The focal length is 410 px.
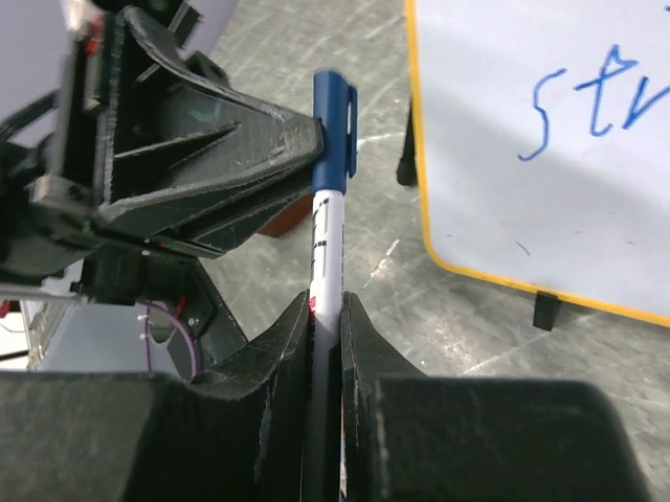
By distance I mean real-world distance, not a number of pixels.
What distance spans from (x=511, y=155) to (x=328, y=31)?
34.8cm

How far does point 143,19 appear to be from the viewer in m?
0.174

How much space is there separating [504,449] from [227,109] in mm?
144

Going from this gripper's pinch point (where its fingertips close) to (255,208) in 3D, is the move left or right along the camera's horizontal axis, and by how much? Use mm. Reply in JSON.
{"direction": "left", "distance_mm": 27}

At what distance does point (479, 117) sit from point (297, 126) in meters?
0.173

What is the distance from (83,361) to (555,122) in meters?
0.845

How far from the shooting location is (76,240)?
0.199 metres

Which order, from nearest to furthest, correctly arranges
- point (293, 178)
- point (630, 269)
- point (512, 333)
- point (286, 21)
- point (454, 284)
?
point (293, 178) < point (630, 269) < point (512, 333) < point (454, 284) < point (286, 21)

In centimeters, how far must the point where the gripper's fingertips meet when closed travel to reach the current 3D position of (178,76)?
10.2

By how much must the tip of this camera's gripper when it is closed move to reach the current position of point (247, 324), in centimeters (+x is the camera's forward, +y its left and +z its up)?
(35.1, 11.1, -7.4)

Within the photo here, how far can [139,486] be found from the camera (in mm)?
33

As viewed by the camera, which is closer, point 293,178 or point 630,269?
point 293,178

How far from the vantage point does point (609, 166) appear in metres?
0.225

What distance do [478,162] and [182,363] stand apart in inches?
18.57

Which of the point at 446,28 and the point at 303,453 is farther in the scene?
the point at 446,28

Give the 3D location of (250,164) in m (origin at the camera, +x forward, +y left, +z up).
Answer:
(0.136, 0.031, 0.028)

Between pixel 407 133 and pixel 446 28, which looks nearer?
pixel 446 28

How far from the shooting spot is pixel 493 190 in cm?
27.7

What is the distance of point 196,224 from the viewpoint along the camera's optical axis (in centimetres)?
16.3

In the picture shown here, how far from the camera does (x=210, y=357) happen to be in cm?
52.8

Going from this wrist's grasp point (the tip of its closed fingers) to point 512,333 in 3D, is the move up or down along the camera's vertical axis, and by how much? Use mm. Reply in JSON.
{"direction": "down", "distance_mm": 46}

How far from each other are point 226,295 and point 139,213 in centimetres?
40.9

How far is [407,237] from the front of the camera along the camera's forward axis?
0.385 m

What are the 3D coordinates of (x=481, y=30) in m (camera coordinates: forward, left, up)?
(0.240, -0.081, 0.128)

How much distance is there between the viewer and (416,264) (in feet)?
1.228

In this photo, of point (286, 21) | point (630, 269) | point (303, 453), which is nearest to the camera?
point (303, 453)

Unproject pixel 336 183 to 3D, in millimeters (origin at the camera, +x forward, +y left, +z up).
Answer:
(133, 2, 21)
